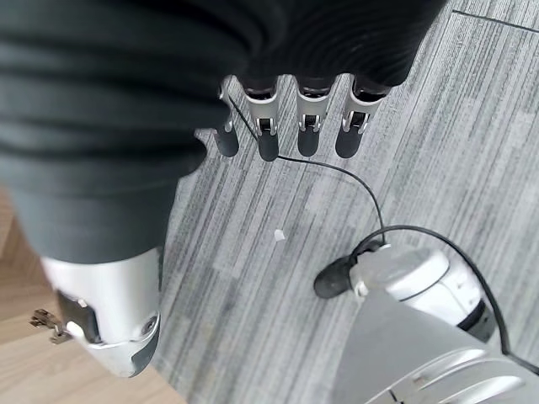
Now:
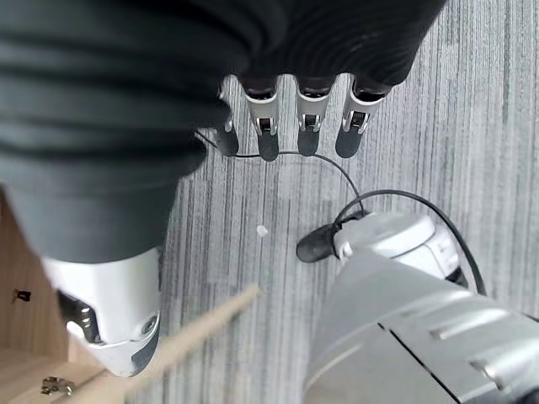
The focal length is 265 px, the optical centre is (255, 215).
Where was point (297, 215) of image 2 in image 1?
[318, 232]
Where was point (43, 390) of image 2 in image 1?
[32, 321]
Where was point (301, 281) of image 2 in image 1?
[302, 295]
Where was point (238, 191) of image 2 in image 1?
[269, 189]
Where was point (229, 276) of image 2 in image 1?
[234, 268]
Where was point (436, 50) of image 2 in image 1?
[511, 114]
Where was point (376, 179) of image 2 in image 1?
[408, 222]
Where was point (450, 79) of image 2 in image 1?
[516, 147]
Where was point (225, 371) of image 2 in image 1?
[202, 354]
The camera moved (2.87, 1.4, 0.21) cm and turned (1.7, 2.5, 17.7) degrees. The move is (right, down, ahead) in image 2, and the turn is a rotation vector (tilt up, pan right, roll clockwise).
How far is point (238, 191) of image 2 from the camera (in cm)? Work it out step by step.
In image 1: (269, 189)
Lens distortion: small
Corrected for the turn = (269, 189) rotated by (-1.7, -2.5, -17.7) degrees = (250, 196)
Disparity in x = 250 - 238 = 12 px
Pixels from centre = 250 - 255 = -5 px
Depth = (focal length * move right - pixels from centre * move ahead) / disparity = (265 * 2.87 - (-5) * 0.21) / 12 = (760.55 - (-1.05)) / 12 = 761.6 / 12 = 63.5 cm
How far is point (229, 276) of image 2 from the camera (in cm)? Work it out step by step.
In image 1: (234, 268)
Lens distortion: small
Corrected for the turn = (234, 268) rotated by (-1.7, -2.5, -17.7) degrees = (241, 282)
Disparity in x = 241 - 229 = 12 px
Pixels from centre = 241 - 255 = -14 px
Depth = (focal length * move right - pixels from centre * move ahead) / disparity = (265 * 2.87 - (-14) * 0.21) / 12 = (760.55 - (-2.94)) / 12 = 763.49 / 12 = 63.6 cm
